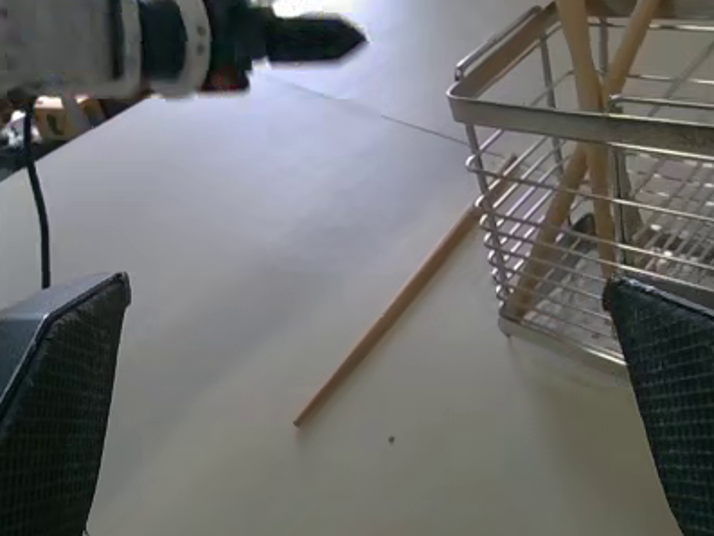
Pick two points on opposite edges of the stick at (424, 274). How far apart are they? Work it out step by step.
Physical size ≈ 16.1 cm
Opposite edges: (298, 427), (515, 166)
Apparent size = √((515 - 298)² + (427 - 166)²) = 339 px
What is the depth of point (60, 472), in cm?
7.3
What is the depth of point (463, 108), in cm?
26.6
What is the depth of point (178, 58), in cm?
36.7
